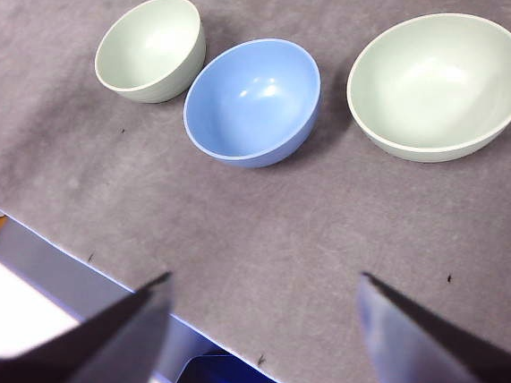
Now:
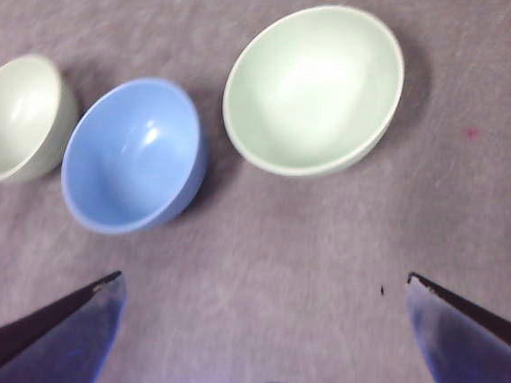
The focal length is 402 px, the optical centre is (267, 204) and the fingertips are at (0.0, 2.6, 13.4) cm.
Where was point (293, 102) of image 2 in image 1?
[406, 93]
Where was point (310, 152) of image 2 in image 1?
[413, 139]
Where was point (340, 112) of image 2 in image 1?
[451, 113]
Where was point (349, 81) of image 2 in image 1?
[467, 89]
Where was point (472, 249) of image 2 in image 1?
out of view
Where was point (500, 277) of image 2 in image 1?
out of view
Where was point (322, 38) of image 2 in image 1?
[454, 44]
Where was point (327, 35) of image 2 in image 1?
[460, 42]
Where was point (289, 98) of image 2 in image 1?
[405, 88]
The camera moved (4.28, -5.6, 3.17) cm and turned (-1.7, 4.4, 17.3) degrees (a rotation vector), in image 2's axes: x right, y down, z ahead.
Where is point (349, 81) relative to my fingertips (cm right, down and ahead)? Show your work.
Same point in image 1: (467, 89)
Lens distortion: small
With the camera's turn undone = (467, 89) rotated by (1.7, -4.4, -17.3) degrees = (389, 31)
Shift in y = 31 - 81 = -50 px
Pixels from centre = 31 - 204 = -173 px
Depth = (focal length * move down - pixels from centre * move ahead) / shift = (402 * (-5.6) - (-173) * 3.17) / (-50) = (-2251.2 - (-548.41)) / (-50) = -1702.79 / (-50) = 34.1 cm
Right of the camera = (x - centre x) * depth / focal length = (349 - 267) * 34.1 / 402 = 7.0 cm
Down from the camera = (y - centre y) * depth / focal length = (81 - 204) * 34.1 / 402 = -10.4 cm
From the fingertips = (right, down, depth) - fingertips = (7.0, -10.4, 34.1) - (0.0, 2.6, 13.4) = (7.0, -13.0, 20.7) cm
Is that point where the fingertips would close? no
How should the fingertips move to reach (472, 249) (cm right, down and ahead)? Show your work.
Same point in image 1: out of view, so can't triangulate
Depth by eye ≈ 28.5 cm
Right of the camera ≈ 14.4 cm
Down from the camera ≈ 3.1 cm
From the fingertips = (right, down, depth) - fingertips = (14.4, 3.1, 28.5) - (0.0, 2.6, 13.4) = (14.4, 0.5, 15.1) cm
Is that point where the fingertips would close? no
